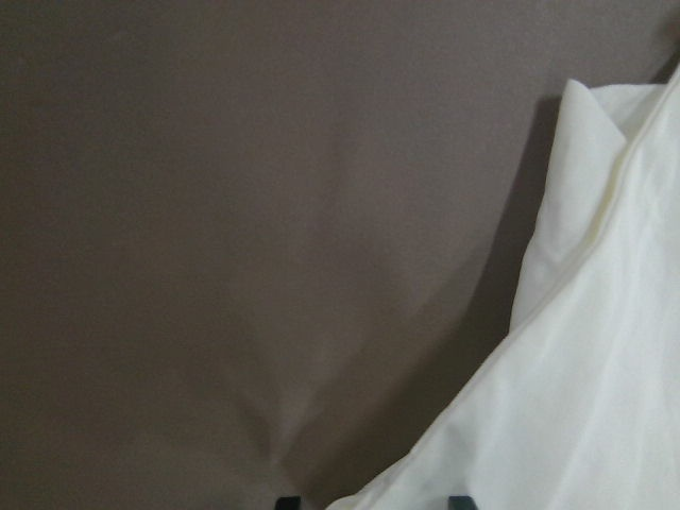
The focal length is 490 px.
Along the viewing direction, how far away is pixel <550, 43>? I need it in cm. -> About 18.7 cm.
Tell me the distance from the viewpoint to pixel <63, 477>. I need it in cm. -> 15.7 cm, roughly.
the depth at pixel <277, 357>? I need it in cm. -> Depth: 17.0 cm.
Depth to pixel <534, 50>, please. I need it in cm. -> I'd say 18.5 cm.
